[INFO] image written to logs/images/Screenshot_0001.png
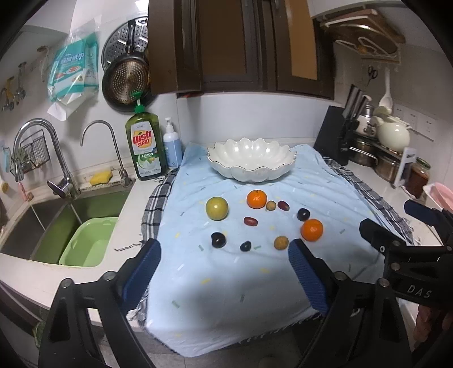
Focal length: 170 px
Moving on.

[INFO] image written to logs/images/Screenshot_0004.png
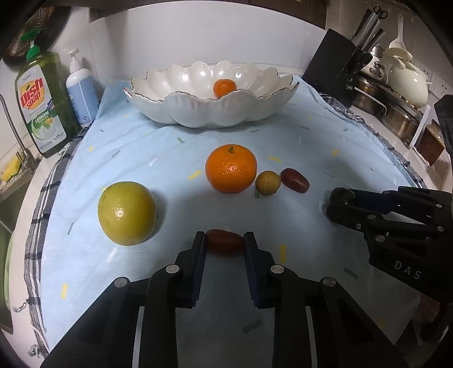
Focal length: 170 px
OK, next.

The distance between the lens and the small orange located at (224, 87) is 0.280 m.
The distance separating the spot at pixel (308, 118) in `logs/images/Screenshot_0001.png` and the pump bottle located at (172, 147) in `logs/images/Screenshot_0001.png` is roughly 0.588 m.
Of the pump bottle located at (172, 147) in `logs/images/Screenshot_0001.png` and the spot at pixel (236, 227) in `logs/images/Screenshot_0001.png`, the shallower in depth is the spot at pixel (236, 227) in `logs/images/Screenshot_0001.png`.
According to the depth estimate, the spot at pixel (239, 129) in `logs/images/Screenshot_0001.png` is 0.648 m from the camera.
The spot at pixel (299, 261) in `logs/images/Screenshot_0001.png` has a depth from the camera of 0.092 m.
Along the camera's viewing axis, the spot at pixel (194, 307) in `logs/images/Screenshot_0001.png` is 0.207 m out.
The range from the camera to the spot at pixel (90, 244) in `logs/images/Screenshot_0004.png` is 0.116 m.
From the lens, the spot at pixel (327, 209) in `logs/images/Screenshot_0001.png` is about 0.371 m away.
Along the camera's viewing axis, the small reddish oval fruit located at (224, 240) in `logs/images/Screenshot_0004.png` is 0.116 m out.
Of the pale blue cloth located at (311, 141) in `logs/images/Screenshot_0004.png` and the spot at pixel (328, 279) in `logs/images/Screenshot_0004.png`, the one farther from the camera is the pale blue cloth located at (311, 141) in `logs/images/Screenshot_0004.png`.
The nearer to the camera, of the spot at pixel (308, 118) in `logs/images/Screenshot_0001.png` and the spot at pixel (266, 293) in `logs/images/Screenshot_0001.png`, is the spot at pixel (266, 293) in `logs/images/Screenshot_0001.png`.
